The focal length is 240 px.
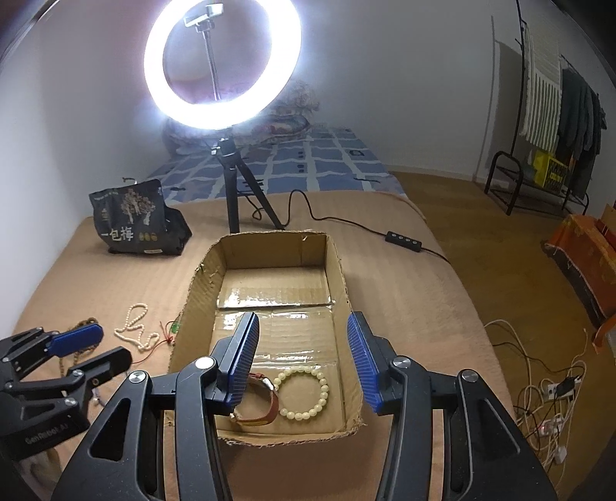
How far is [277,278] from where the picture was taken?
342 millimetres

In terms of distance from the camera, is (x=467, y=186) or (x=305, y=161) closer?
(x=305, y=161)

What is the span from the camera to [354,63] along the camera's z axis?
3.579 feet

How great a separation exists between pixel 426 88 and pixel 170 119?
5.176 feet

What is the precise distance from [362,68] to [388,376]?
1.64 meters

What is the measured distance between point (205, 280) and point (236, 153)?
0.20 meters

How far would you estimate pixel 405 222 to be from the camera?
1.525ft

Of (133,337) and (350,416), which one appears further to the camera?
(133,337)

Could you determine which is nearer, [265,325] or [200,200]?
[265,325]

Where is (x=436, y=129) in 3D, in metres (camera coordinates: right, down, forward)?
(0.968, -0.921, 1.345)

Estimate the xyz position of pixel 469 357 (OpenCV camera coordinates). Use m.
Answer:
(0.214, 0.131, 0.230)

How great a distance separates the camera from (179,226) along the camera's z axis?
0.40 meters

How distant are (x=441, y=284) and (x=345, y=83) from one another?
1429 millimetres

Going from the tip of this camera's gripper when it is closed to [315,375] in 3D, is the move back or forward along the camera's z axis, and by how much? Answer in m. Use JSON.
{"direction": "forward", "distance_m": 0.094}

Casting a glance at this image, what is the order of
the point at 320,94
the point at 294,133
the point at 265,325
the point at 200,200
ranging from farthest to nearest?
the point at 320,94
the point at 294,133
the point at 200,200
the point at 265,325

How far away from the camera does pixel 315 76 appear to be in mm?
1165

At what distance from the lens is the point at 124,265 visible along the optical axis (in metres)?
0.38

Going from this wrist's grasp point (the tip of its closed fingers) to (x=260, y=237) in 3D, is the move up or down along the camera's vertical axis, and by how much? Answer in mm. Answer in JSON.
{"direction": "up", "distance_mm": 62}

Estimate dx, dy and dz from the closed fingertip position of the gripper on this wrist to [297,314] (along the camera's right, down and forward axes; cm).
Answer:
(-0.8, 3.7, 16.4)

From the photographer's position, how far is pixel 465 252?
0.90 meters

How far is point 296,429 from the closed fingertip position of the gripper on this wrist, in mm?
141

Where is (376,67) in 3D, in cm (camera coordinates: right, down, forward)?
(46.6, -119.5, 109.9)

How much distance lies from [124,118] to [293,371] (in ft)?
3.46

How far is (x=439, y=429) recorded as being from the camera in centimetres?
16.9

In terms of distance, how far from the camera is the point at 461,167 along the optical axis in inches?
59.33

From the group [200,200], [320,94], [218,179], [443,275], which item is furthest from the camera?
[320,94]

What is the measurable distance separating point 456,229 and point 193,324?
1226 mm
